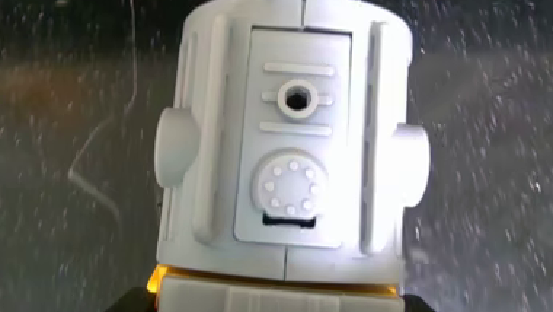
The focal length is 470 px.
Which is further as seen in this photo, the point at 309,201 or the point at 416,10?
the point at 416,10

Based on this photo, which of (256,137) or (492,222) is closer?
(256,137)

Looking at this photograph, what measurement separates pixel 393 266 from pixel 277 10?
50 millimetres

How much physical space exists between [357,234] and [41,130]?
12.1cm

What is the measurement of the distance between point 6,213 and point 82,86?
1.93 inches

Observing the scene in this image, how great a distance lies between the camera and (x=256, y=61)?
8.7 centimetres

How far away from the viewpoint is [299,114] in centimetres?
8.3

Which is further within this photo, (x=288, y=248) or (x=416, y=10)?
(x=416, y=10)

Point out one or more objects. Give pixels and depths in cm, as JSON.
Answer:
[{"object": "toy truck", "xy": [285, 191], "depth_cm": 8.0}]

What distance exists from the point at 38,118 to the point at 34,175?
0.019m

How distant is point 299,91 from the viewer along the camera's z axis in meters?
0.086

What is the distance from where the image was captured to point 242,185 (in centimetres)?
8.2

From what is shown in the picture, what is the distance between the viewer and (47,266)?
14.7cm

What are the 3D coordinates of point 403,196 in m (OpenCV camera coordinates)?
(0.022, 0.007, 0.084)

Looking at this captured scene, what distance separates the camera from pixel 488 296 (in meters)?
0.146

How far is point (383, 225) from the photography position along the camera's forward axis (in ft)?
0.267

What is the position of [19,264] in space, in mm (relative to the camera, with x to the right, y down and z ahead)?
(-84, 35, 147)

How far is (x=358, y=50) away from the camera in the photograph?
8.7cm
